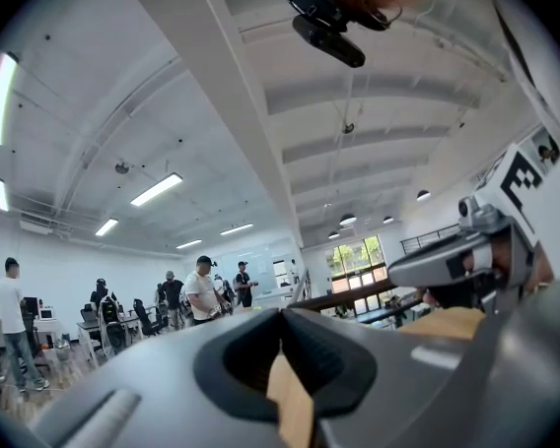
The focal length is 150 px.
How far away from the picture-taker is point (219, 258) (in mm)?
5388

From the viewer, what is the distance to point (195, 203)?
4.10 metres

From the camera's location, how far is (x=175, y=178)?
74.08 inches

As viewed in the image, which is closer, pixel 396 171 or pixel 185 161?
pixel 185 161

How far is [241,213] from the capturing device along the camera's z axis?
18.122ft

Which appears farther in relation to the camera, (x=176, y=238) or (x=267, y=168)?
(x=176, y=238)

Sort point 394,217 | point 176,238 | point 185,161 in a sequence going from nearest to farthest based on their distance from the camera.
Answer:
point 185,161 < point 176,238 < point 394,217

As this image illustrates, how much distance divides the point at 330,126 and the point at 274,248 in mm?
4238

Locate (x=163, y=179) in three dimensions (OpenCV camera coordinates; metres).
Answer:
(-1.741, -0.692, 1.844)

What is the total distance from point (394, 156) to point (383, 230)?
11.324 ft

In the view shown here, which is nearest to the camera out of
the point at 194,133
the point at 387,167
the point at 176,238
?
the point at 194,133

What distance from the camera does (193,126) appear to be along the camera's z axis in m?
1.99

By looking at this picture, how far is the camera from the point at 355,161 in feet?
13.51

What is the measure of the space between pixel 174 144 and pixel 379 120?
429.6cm

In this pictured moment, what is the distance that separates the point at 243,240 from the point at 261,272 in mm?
1403

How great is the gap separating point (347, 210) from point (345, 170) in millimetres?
2222

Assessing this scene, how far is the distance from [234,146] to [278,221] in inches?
135.17

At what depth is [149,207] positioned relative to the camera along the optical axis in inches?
132.17

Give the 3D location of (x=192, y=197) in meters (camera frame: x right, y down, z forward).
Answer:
(-2.441, -0.775, 3.788)

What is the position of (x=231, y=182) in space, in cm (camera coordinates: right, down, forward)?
(-128.4, -111.0, 376.5)

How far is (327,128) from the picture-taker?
2842 mm

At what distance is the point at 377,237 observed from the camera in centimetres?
607.7

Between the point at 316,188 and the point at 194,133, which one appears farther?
the point at 316,188
